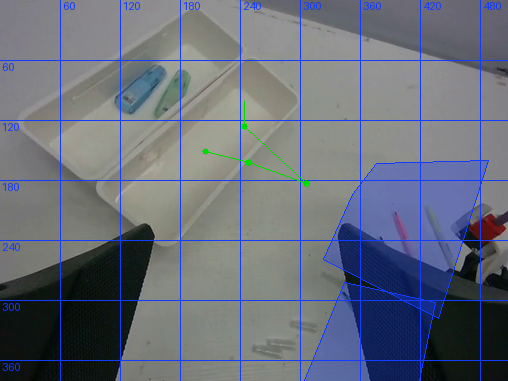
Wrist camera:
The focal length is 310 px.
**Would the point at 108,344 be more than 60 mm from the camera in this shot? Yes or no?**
Yes.

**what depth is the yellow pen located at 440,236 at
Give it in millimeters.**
511 mm.

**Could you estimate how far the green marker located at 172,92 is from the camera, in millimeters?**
404 mm.

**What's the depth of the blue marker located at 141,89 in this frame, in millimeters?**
393 mm.

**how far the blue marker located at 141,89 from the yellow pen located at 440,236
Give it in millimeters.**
510 mm.

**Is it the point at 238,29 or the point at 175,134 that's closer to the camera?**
The point at 175,134.

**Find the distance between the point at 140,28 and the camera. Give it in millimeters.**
442 mm.

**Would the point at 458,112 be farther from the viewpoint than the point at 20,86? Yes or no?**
Yes.

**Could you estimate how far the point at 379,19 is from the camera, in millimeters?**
617 mm.

